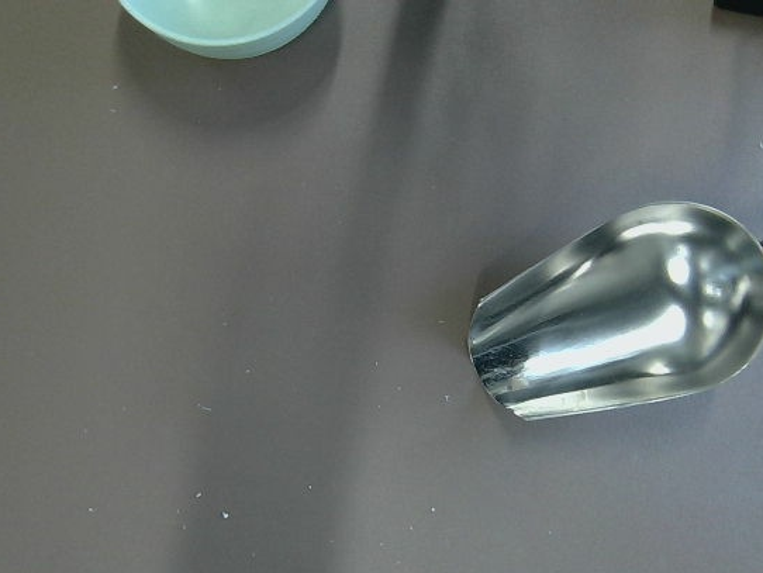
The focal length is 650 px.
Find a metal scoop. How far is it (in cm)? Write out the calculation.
Pixel: (653, 306)
Opposite edges: (620, 217), (651, 400)
Apparent size = sqrt((651 - 620)^2 + (400 - 217)^2) = 186 px
Real size ≈ 9.4 cm
Distance from the camera = focal length * real size / apparent size = 650 * 9.4 / 186 = 32.8 cm
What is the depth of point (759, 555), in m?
0.348
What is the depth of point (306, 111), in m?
0.380
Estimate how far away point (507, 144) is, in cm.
37.0
